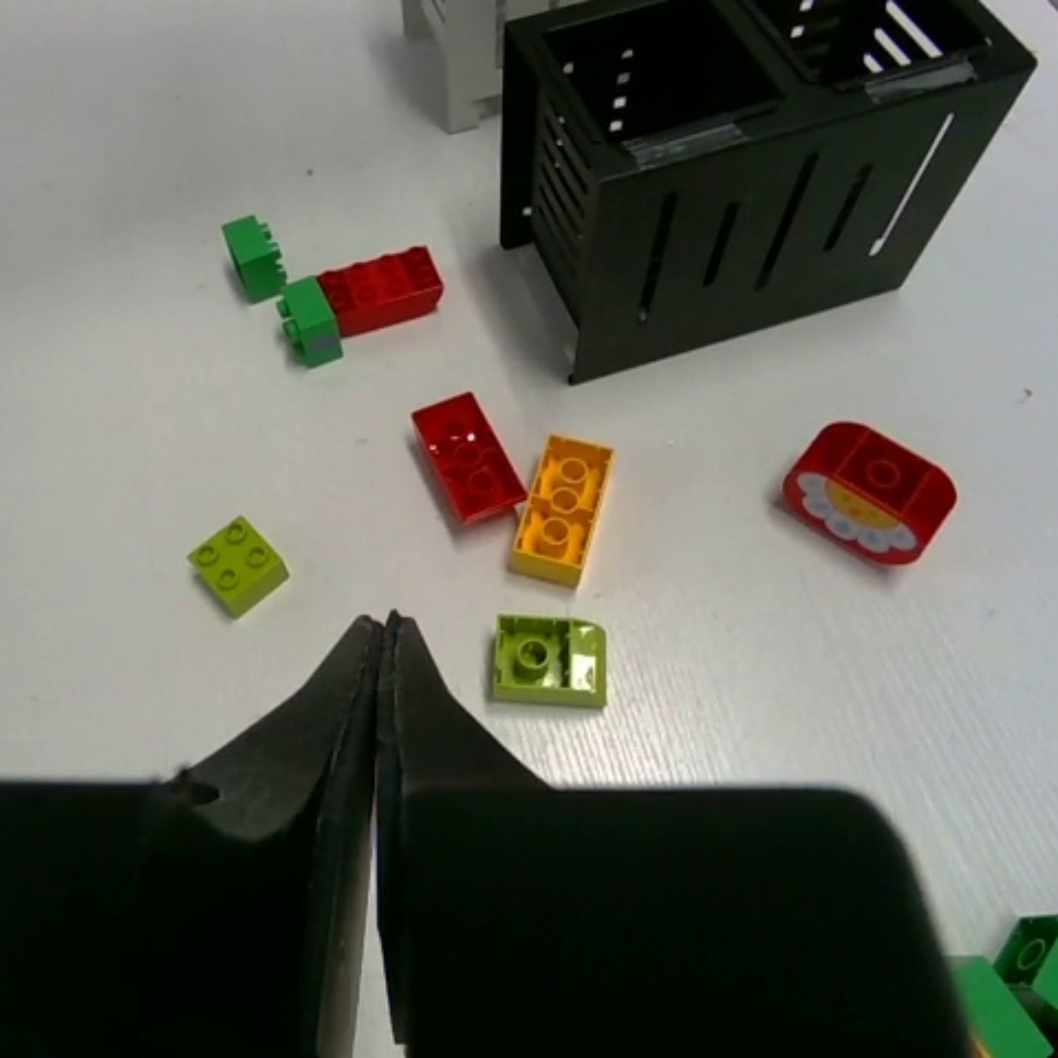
Assuming x increases rightward, does the black bin at (726,166) have a larger x-coordinate than the image's centre pixel? Yes
Which way should the yellow-green brick at (236,563) slide to get farther from the centre of the photo, left or right? Left
